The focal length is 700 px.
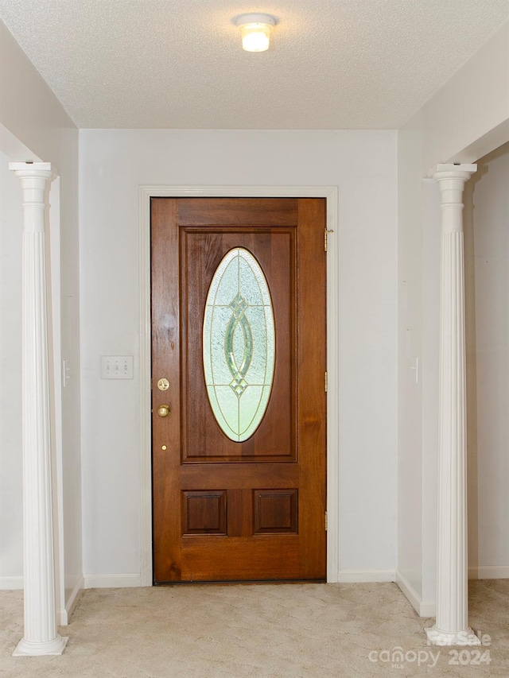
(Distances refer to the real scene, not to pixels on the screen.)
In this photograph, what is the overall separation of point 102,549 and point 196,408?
91 centimetres

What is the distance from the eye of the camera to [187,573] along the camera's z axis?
378 centimetres

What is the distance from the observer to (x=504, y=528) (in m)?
3.91

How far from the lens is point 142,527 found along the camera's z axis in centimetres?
375

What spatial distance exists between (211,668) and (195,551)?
0.95 meters

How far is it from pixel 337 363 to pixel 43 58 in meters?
2.07

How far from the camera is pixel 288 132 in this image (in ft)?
12.2

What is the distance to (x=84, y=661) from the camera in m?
2.92

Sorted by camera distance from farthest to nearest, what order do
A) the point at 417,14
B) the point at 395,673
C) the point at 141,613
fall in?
the point at 141,613 → the point at 395,673 → the point at 417,14

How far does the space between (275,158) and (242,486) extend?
1.78 meters

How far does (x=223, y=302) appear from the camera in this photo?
376 cm

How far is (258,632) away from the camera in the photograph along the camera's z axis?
3.19 m

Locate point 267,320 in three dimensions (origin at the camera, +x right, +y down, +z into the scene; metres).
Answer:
(0.07, -0.10, 3.79)

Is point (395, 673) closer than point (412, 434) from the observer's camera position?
Yes

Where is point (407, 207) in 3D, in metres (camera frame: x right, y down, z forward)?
(0.78, -0.67, 3.57)

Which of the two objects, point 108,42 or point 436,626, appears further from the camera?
point 436,626

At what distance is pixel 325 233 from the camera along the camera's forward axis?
12.3 feet

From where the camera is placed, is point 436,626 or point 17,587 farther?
point 17,587

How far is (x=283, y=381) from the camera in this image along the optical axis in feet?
12.4

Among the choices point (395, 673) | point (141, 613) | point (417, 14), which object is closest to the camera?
point (417, 14)

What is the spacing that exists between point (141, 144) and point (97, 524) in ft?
6.70

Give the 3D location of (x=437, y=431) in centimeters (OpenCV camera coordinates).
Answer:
(87, 44, 332)

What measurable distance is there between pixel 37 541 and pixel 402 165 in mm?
2559
